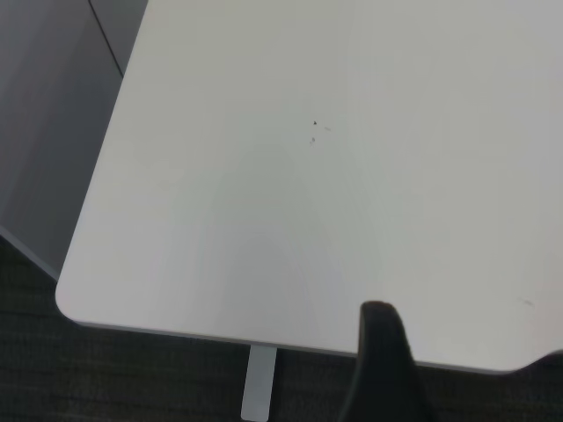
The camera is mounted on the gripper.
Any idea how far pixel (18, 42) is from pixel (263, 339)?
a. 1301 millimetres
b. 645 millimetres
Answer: b
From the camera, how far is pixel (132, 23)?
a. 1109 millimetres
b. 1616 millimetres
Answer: a
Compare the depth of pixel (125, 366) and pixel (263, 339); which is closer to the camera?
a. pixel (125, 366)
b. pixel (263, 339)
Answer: b
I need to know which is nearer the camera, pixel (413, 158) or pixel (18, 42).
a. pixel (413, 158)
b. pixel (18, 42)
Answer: a
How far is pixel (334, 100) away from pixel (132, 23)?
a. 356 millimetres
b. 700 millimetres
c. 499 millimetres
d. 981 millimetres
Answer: b
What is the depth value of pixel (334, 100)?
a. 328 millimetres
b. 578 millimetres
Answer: b
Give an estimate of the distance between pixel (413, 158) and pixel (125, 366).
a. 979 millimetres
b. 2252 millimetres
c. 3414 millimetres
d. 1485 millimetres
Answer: a
